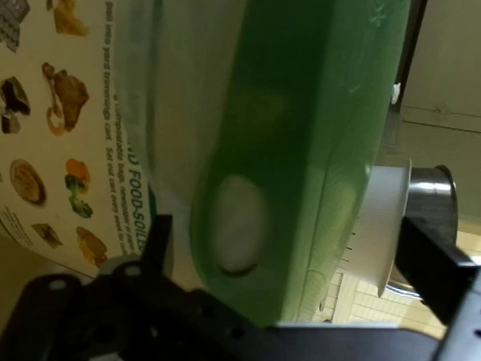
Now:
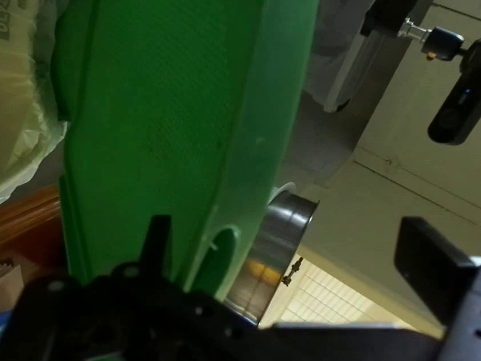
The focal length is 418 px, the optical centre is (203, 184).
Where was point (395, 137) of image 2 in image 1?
[438, 87]
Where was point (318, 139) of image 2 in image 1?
hidden
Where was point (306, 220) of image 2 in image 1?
[449, 187]
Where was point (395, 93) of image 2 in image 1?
[426, 47]
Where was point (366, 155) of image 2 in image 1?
[413, 111]
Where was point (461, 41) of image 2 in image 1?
out of view
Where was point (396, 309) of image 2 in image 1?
out of view
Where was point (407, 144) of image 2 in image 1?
[451, 89]
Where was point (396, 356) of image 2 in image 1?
on the gripper
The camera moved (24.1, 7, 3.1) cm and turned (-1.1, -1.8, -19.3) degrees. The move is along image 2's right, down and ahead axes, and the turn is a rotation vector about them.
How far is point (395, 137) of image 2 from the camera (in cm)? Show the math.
Same point in image 1: (438, 87)
Lens distortion: small
With the camera's turn undone = (438, 87) rotated by (1.1, 1.8, 19.3) degrees = (477, 164)
Disparity in x = 477 - 395 = 82 px
Pixels from centre = 477 - 203 = 274 px
Depth = (focal length * move right - pixels from centre * move ahead) / disparity = (418 * 24.1 - 274 * 3.1) / 82 = (10073.8 - 849.4) / 82 = 9224.4 / 82 = 112.5 cm
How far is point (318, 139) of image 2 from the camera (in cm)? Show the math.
Same point in image 1: hidden, so can't triangulate
Depth by eye ≈ 122.6 cm
